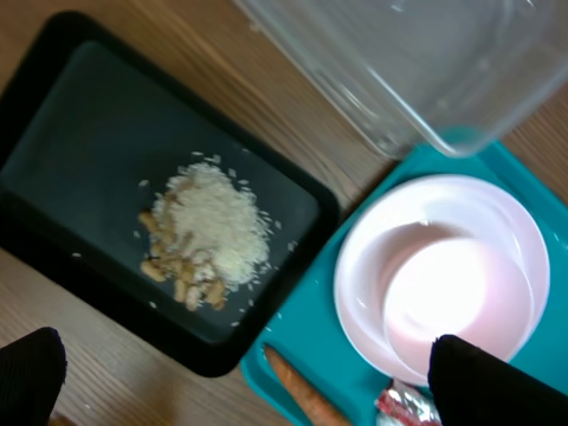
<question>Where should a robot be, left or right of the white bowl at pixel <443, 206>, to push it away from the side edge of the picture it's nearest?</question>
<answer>right</answer>
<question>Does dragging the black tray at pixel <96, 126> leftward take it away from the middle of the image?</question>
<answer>yes</answer>
